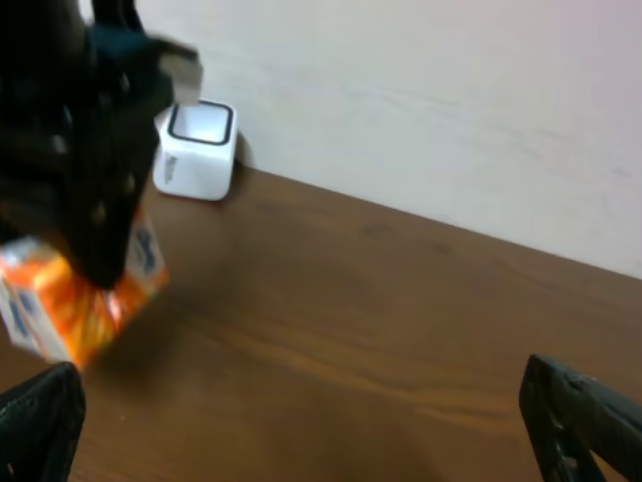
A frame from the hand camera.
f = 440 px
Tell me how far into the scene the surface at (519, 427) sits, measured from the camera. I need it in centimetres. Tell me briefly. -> 33.1 centimetres from the camera.
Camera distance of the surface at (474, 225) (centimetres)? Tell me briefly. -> 61.6 centimetres, roughly.
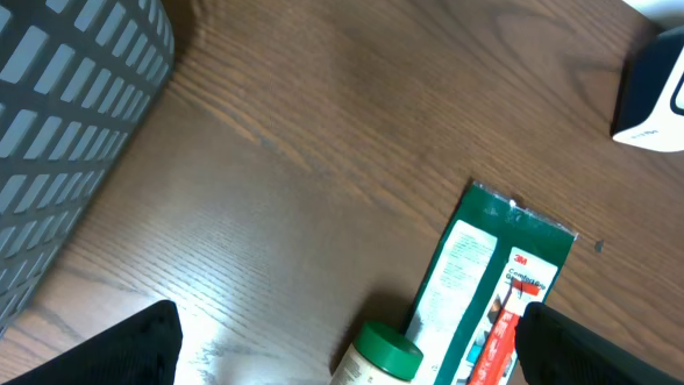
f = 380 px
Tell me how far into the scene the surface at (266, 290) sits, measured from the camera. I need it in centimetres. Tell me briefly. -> 38.5 centimetres from the camera.
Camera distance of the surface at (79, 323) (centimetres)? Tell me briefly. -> 36.2 centimetres, roughly.
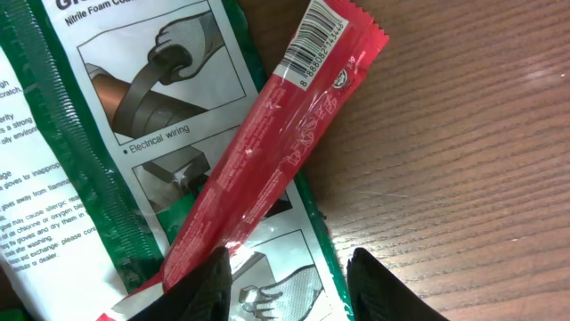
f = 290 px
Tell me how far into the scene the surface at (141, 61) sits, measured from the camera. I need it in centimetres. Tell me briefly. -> 10.3 centimetres from the camera.
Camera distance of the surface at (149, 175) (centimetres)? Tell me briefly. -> 10.7 centimetres, roughly.
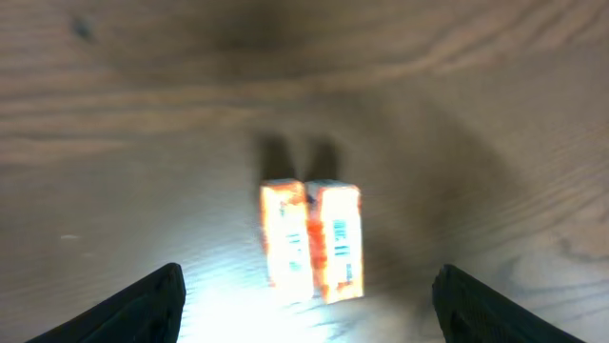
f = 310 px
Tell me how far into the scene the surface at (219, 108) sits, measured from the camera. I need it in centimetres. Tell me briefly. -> 23.1 centimetres from the camera.
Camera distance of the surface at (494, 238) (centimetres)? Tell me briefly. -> 28.4 centimetres, roughly.
